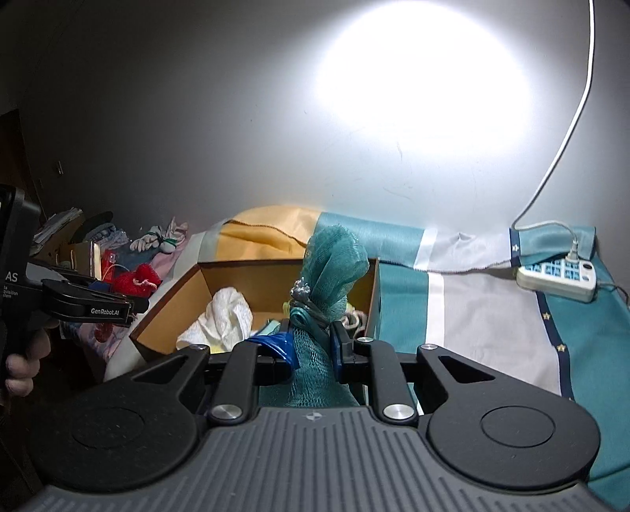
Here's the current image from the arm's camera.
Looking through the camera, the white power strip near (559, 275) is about 38.6 cm away.
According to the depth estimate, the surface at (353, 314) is 36.4 cm from the camera.
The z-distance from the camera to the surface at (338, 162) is 61.3 cm.
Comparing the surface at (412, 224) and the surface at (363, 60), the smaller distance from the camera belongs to the surface at (363, 60).
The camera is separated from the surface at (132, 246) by 85.5 cm.
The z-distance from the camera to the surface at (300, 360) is 11.6 cm.
